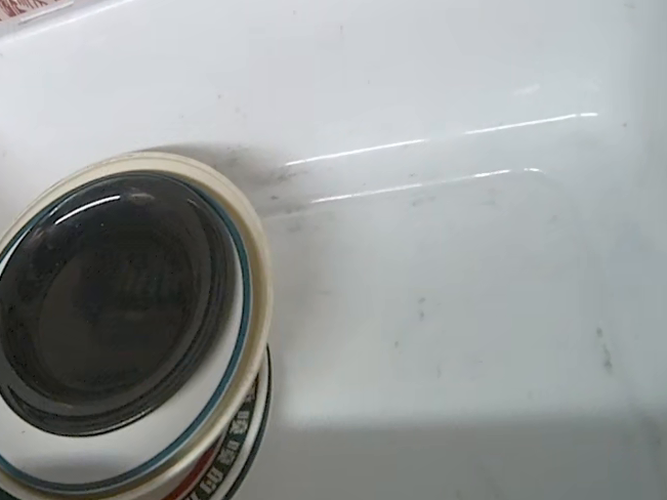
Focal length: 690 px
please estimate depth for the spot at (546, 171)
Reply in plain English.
The range from the camera to the spot at (546, 171) is 42.0 centimetres.
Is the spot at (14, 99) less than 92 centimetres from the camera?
yes
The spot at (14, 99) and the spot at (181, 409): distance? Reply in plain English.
The spot at (181, 409) lies at a distance from the spot at (14, 99) of about 21.7 centimetres.
